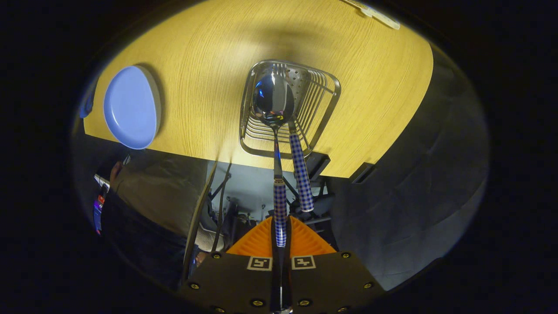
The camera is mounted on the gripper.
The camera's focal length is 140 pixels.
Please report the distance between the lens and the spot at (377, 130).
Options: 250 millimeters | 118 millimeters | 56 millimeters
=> 250 millimeters
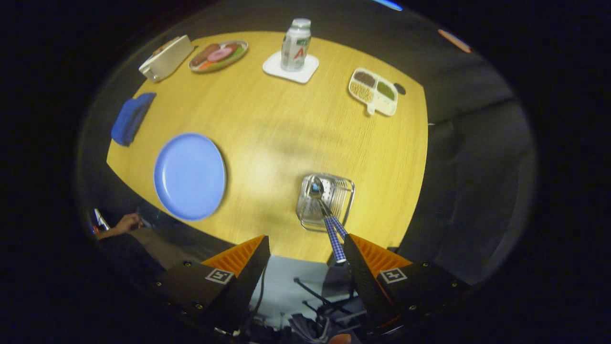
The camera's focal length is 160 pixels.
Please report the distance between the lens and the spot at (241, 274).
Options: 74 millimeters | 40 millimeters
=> 74 millimeters
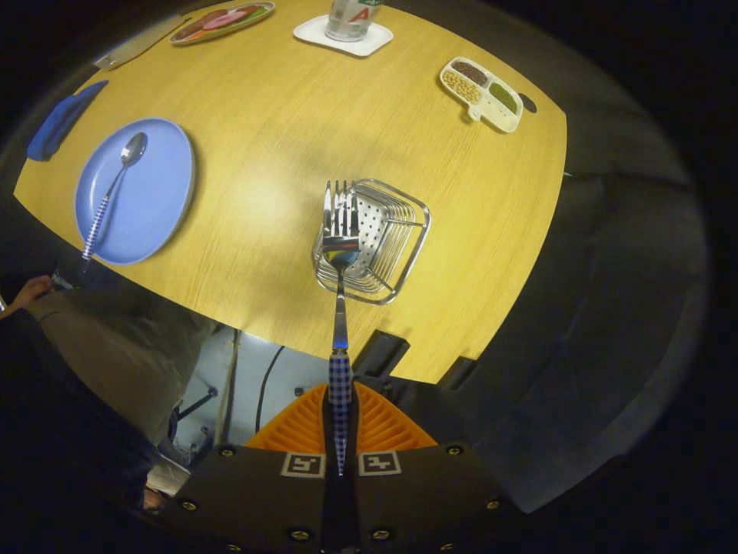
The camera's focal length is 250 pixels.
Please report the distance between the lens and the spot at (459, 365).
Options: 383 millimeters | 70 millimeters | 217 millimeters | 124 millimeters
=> 383 millimeters
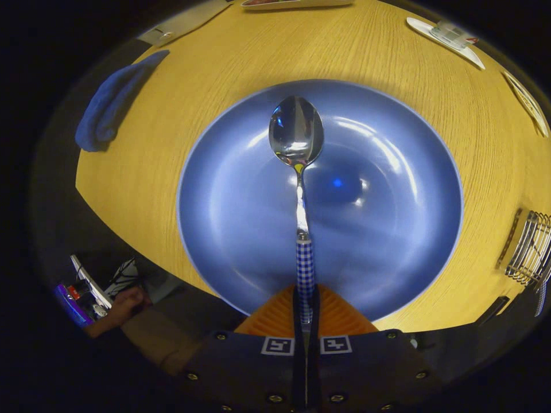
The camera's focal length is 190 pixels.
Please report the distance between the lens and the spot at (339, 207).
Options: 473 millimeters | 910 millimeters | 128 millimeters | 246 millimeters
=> 128 millimeters
